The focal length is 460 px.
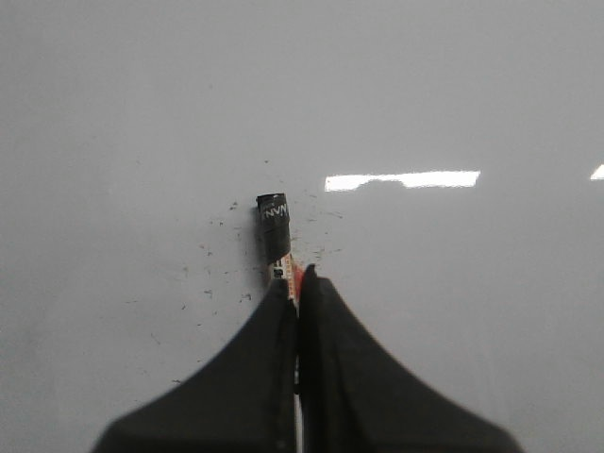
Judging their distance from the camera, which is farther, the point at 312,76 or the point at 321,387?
the point at 312,76

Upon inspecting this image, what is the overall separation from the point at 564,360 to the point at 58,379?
37.0cm

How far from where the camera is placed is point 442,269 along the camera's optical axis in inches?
13.54

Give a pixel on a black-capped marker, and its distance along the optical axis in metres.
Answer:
(276, 231), 0.316 metres

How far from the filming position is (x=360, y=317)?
344mm

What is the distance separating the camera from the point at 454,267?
0.344 metres

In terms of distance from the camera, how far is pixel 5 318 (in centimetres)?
33.8

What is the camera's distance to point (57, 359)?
1.111 feet

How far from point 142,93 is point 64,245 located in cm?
12.5

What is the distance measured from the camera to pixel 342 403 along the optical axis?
6.9 cm

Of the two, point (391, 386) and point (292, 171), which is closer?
point (391, 386)

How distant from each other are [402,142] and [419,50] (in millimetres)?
70

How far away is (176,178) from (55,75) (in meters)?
0.116

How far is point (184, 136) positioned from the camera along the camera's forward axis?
0.345 m

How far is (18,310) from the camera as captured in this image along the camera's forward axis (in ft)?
1.111

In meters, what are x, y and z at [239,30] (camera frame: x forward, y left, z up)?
(0.346, 0.047, 0.130)

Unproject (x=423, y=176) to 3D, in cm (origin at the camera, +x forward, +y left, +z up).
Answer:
(34.6, -9.0, 2.1)
